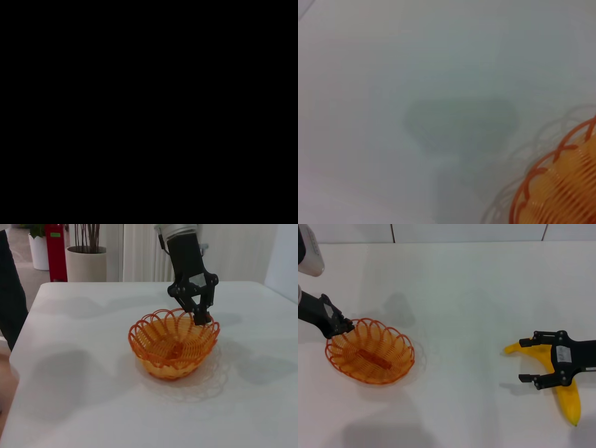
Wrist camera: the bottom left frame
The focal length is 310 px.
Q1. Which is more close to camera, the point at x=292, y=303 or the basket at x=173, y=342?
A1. basket at x=173, y=342

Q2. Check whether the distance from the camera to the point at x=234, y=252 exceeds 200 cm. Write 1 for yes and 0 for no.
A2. 0

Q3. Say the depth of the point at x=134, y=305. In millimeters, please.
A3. 679

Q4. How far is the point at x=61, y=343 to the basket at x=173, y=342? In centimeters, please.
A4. 18.3

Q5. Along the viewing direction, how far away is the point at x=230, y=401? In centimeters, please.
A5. 38.4

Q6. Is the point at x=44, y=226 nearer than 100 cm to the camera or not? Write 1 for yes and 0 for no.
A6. 0

